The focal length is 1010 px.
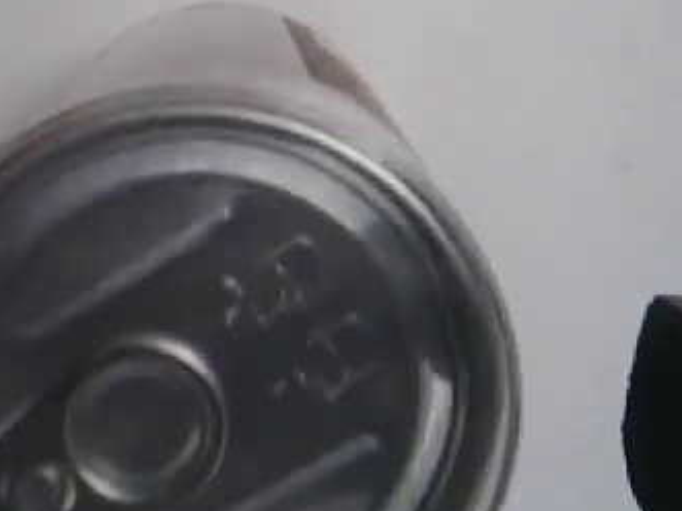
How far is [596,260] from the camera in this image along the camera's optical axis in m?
0.249

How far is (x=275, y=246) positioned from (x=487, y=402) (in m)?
0.031

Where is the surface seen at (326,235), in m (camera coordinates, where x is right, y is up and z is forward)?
(-0.002, 0.002, 0.116)

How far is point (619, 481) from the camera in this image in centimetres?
11.0

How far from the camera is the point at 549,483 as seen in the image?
0.264 meters

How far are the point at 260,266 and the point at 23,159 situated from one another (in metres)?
0.029

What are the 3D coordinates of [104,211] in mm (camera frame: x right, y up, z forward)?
(-26, 5, 112)

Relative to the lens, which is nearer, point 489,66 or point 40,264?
point 40,264

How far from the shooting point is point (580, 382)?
0.385 feet

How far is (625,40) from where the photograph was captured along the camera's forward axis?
23.4 centimetres

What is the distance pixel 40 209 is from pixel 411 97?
13.7 cm

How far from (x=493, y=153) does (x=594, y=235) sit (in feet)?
0.102

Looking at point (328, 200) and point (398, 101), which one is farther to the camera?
point (398, 101)

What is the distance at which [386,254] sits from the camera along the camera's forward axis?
0.385ft

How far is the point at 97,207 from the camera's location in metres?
0.111

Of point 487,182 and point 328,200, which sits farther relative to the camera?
point 487,182

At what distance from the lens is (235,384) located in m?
0.122

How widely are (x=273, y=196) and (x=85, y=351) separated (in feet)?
0.094

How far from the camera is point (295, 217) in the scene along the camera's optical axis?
11.5 cm

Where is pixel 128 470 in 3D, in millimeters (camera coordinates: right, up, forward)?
(-25, -26, 123)

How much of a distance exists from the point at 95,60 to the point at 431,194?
0.427 ft
